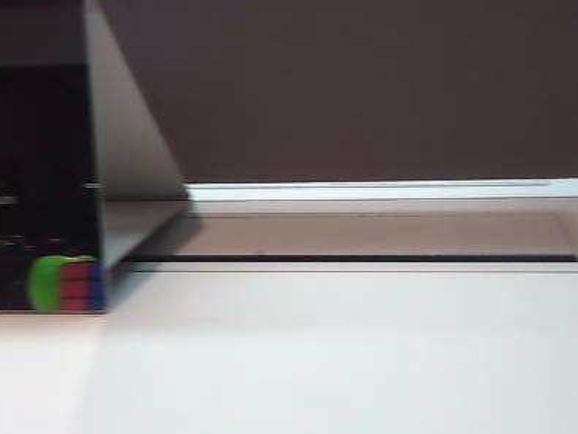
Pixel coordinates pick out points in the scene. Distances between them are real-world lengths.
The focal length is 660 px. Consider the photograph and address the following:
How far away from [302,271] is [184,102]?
212mm

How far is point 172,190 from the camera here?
25.76 inches

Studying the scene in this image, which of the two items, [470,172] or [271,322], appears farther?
[470,172]

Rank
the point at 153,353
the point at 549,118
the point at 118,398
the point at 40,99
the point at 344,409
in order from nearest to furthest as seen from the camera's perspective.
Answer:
the point at 344,409, the point at 118,398, the point at 153,353, the point at 40,99, the point at 549,118

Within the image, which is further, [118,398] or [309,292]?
[309,292]

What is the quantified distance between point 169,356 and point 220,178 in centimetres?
26.5

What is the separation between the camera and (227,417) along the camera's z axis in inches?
14.06

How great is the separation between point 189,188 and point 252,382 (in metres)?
0.313

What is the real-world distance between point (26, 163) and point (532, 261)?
376 mm

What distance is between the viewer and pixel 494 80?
57.7 cm

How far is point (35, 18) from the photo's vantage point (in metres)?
0.453

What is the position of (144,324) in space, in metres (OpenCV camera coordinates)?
(-0.099, 0.074, 0.456)

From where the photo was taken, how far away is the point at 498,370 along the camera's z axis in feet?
1.238

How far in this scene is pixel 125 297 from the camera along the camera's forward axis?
0.494 meters

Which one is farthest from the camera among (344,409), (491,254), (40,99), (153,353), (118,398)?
(491,254)

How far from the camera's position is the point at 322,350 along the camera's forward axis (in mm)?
410

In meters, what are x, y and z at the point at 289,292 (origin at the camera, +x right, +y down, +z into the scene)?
(0.000, 0.055, 0.484)

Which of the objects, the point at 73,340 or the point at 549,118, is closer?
the point at 73,340

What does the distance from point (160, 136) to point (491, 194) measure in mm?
307

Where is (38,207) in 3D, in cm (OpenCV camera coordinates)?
(-17.2, -0.6, 47.0)

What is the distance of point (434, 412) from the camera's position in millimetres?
347

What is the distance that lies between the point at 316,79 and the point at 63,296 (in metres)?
0.284

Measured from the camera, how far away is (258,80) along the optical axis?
23.84 inches
